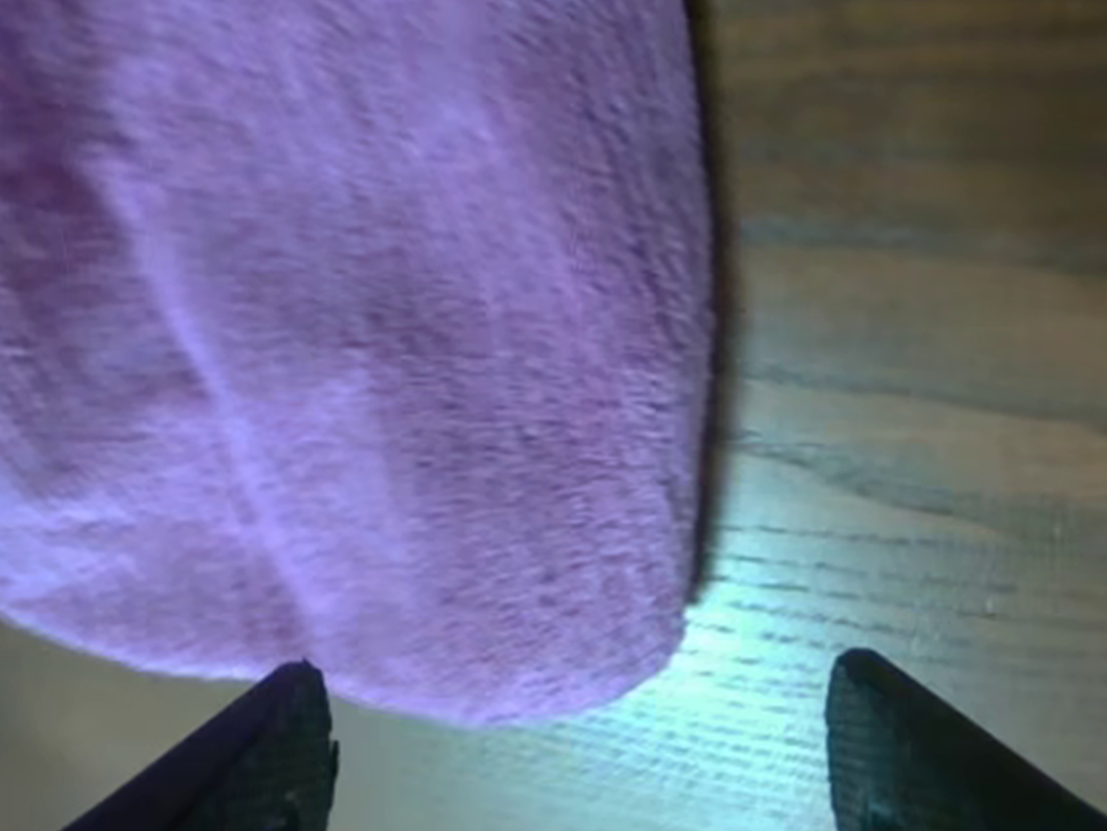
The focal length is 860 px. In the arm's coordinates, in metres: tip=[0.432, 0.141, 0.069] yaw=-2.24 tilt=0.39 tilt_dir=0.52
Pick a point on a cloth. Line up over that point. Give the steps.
Cloth: at (232, 359)
Where the gripper would land: (708, 486)
Gap right in the image ≈ -0.106 m
Gap up in the image ≈ 0.016 m
Image right, in the arm's axes = (cos(yaw), sin(yaw)) = (cos(-2.24), sin(-2.24)) = (-0.620, -0.784)
Image up, in the arm's axes = (-sin(yaw), cos(yaw)) = (0.784, -0.620)
Move = gap right × image right + gap up × image up = -0.106 × (-0.620, -0.784) + 0.016 × (0.784, -0.620) = (0.078, 0.073) m
Goal = tip + move = (0.432, 0.141) + (0.078, 0.073) = (0.510, 0.214) m
Distance to move = √(0.078² + 0.073²) = 0.107 m
Already lined up (within 0.02 m)? 0.107 ≥ 0.02, so no
